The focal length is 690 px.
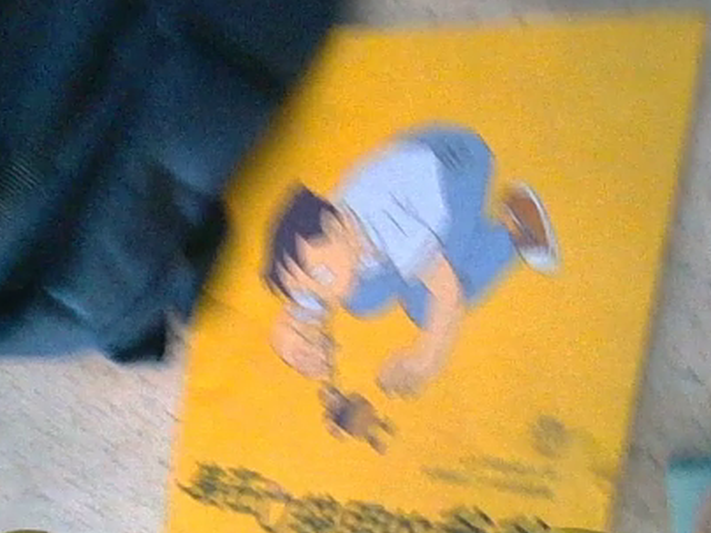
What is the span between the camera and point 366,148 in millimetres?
211

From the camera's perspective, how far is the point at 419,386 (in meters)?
0.197

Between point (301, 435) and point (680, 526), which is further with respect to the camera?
point (301, 435)

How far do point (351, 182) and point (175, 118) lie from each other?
56 mm

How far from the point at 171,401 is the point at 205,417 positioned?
0.092 feet

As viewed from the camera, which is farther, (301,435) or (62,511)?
(62,511)

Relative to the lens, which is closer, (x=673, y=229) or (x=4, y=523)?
(x=673, y=229)

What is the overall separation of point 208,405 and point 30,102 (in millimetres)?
112

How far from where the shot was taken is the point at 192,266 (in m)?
0.224

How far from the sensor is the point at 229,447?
22.8 centimetres

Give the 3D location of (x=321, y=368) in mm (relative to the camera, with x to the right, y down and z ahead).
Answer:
(-11, 32, 213)

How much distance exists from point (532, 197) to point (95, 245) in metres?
0.125

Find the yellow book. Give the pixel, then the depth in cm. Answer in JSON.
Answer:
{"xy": [495, 391], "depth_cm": 18.7}

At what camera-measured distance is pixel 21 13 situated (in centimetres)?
21.1

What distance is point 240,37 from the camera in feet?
0.653

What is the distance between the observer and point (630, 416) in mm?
185

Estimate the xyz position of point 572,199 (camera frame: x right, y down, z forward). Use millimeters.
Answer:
(54, -16, 180)

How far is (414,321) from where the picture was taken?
200mm
